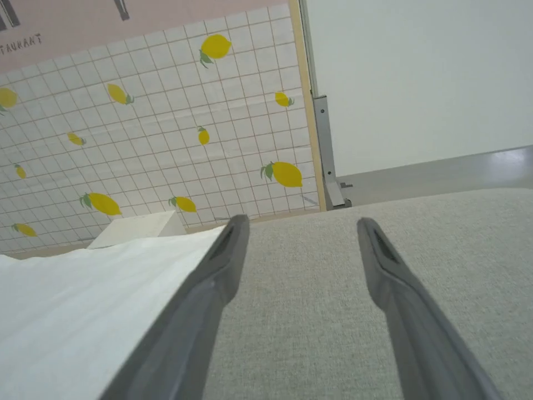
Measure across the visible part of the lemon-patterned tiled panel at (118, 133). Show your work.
Actual size ≈ 48.0 cm
Endpoints: (105, 46), (130, 215)
Size in pixels = √((130 − 105)² + (215 − 46)²) = 171 px
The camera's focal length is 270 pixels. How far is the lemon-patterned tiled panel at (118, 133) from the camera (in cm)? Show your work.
Distance = focal length × actual size / size in pixels = 270 × 48.0 / 171 = 75.8 cm
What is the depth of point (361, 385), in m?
0.144
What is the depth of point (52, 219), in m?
0.886
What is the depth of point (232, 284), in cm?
8.5
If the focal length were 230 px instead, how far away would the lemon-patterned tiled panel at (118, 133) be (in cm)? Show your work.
Distance = focal length × actual size / size in pixels = 230 × 48.0 / 171 = 64.6 cm
